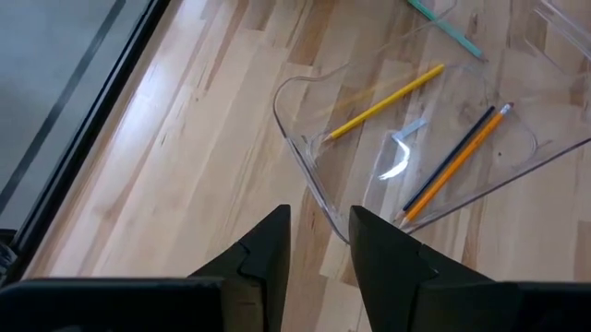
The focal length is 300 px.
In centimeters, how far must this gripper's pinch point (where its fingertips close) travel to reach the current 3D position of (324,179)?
24.5

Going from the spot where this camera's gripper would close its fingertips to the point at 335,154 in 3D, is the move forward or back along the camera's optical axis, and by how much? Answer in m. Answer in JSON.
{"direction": "forward", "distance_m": 0.251}

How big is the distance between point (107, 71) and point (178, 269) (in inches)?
71.54

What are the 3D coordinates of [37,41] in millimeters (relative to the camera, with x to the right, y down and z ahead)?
(-1674, -816, 1905)

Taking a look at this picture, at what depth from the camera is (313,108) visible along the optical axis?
38.5cm

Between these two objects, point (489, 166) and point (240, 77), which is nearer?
point (489, 166)

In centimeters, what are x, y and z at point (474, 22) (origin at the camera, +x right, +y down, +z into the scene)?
(22.8, -18.9, 38.2)

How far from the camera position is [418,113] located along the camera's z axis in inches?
14.08

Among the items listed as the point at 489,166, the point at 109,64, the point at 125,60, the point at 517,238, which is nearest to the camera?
the point at 517,238

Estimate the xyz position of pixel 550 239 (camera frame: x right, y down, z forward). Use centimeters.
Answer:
(25.0, 7.0, 29.3)

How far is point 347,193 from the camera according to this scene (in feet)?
1.13

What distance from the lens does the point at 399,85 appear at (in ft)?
1.23

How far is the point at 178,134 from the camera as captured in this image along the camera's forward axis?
16.10 inches

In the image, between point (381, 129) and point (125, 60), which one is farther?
point (125, 60)

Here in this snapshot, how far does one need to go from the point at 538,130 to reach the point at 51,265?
23.96 inches

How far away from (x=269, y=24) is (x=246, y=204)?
0.27 m

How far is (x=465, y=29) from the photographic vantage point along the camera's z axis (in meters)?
0.38

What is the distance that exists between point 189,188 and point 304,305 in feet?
0.65

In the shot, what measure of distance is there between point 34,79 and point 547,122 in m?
2.44

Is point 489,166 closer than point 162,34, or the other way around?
point 489,166

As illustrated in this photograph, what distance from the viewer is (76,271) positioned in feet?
1.22

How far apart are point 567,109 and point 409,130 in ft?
0.56

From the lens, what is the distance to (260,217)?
0.35m

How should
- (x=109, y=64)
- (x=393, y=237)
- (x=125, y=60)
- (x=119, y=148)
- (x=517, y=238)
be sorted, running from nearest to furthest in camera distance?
(x=393, y=237) → (x=517, y=238) → (x=119, y=148) → (x=125, y=60) → (x=109, y=64)

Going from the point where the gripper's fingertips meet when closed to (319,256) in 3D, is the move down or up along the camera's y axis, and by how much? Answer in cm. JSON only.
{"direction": "down", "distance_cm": 7.8}

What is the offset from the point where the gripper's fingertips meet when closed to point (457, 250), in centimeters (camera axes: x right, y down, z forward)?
(15.4, 6.5, 19.5)

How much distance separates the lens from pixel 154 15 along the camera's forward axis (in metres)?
0.48
